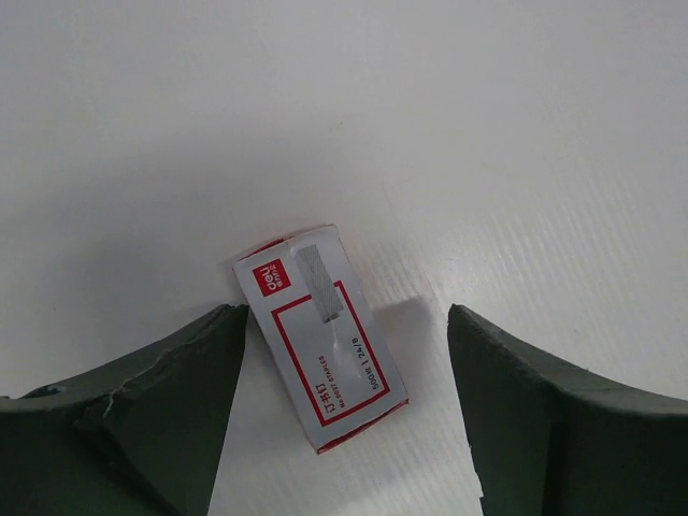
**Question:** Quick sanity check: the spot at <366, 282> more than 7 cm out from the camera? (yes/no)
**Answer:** Yes.

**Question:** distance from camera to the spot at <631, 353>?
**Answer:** About 17.1 cm.

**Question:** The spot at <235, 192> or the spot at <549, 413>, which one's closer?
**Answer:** The spot at <549, 413>.

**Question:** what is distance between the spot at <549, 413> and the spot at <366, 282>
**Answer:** About 9.1 cm.

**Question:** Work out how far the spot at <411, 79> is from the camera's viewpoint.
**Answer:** About 16.1 cm.

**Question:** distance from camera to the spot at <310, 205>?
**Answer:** About 15.5 cm.

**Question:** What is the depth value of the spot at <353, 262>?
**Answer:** About 15.6 cm.

